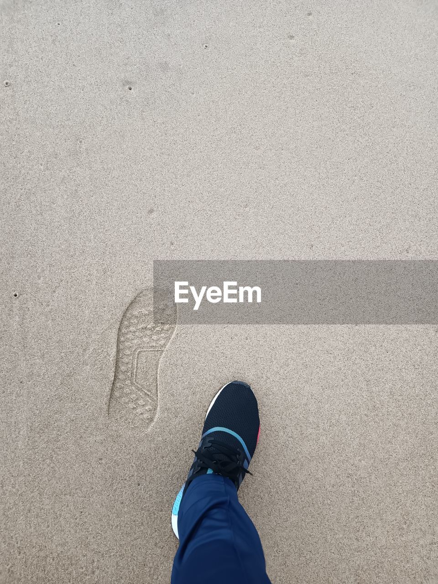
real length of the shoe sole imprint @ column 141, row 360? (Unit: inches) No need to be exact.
10 in.

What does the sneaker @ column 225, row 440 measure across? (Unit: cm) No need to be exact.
10 cm.

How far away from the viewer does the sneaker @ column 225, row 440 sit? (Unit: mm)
759 mm.

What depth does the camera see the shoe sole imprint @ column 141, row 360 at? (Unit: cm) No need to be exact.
79 cm.

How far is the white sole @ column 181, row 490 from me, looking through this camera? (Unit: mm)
743 mm.

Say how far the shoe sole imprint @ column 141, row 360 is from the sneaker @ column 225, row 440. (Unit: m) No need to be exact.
0.21 m.

